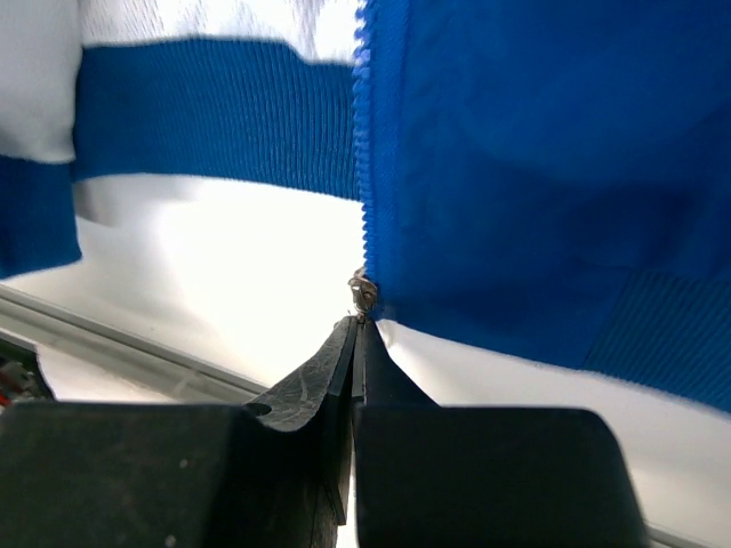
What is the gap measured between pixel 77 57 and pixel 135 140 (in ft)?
0.089

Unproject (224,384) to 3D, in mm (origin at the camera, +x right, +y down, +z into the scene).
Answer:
(-74, 56, 220)

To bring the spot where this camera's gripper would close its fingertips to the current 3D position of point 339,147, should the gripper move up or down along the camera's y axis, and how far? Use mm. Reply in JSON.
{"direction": "up", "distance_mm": 53}

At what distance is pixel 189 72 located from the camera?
0.122 meters

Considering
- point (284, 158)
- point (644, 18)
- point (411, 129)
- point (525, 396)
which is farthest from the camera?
point (525, 396)

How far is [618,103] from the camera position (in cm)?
8.1

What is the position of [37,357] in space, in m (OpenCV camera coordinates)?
(-0.209, 0.054, 0.274)

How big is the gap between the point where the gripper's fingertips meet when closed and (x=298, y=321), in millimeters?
35

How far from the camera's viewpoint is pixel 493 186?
0.103m

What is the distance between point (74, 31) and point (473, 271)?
13.1cm

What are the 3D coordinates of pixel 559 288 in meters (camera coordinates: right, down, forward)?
(0.047, 0.005, 0.115)

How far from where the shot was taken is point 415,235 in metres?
0.123

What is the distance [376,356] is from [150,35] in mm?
104

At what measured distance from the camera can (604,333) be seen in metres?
0.119

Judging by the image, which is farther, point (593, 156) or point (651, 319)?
point (651, 319)

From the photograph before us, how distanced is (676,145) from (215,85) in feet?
0.367

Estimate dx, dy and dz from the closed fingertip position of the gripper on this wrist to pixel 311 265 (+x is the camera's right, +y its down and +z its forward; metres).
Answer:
(-0.016, -0.021, 0.006)

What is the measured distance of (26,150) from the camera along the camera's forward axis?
14.1cm

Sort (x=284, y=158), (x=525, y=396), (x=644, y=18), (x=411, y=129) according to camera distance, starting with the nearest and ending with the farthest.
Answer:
(x=644, y=18)
(x=411, y=129)
(x=284, y=158)
(x=525, y=396)

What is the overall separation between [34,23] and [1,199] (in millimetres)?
58

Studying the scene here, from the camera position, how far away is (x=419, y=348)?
159 mm

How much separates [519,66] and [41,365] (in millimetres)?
323

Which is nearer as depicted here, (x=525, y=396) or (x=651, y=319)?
(x=651, y=319)

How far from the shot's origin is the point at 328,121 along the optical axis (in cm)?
11.9

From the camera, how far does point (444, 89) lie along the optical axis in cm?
9.4

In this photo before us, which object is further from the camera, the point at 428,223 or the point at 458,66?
the point at 428,223

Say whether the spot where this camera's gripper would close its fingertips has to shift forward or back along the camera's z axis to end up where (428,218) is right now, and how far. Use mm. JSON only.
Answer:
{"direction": "back", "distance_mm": 31}
